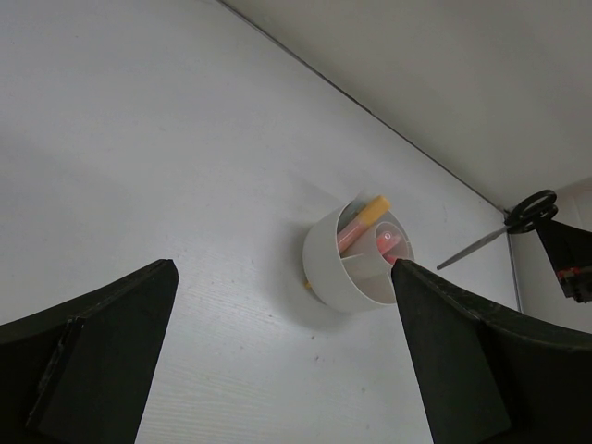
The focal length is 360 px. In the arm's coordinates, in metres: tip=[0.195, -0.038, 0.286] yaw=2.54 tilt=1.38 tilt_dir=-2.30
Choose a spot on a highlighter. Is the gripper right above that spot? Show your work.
Highlighter: pixel (379, 205)
Going straight down, the gripper lands at: (138, 345)
Error right in the image: about 0.235 m
Error up in the image: about 0.174 m
Image right, in the arm's axes = (cos(yaw), sin(yaw)) = (cos(2.54), sin(2.54)) = (-0.824, 0.566)
Image up, in the arm's axes = (-sin(yaw), cos(yaw)) = (-0.566, -0.824)
Move = error right * image right + error up * image up = 0.235 * (-0.824, 0.566) + 0.174 * (-0.566, -0.824) = (-0.292, -0.010) m
New position = tip + move = (0.195, -0.038) + (-0.292, -0.010) = (-0.097, -0.048) m
Distance to move = sqrt((-0.292)^2 + (-0.010)^2) = 0.292 m
Lined up (within 0.02 m)? 0.292 >= 0.02, so no
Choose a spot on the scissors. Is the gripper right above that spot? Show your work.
Scissors: pixel (539, 207)
Going straight down, the gripper lands at: (138, 345)
Error right in the image: about 0.376 m
Error up in the image: about 0.156 m
Image right, in the arm's axes = (cos(yaw), sin(yaw)) = (cos(2.54), sin(2.54)) = (-0.824, 0.566)
Image up, in the arm's axes = (-sin(yaw), cos(yaw)) = (-0.566, -0.824)
Move = error right * image right + error up * image up = 0.376 * (-0.824, 0.566) + 0.156 * (-0.566, -0.824) = (-0.398, 0.084) m
New position = tip + move = (0.195, -0.038) + (-0.398, 0.084) = (-0.203, 0.046) m
Distance to move = sqrt((-0.398)^2 + 0.084^2) = 0.407 m
Lined up (within 0.02 m)? 0.407 >= 0.02, so no
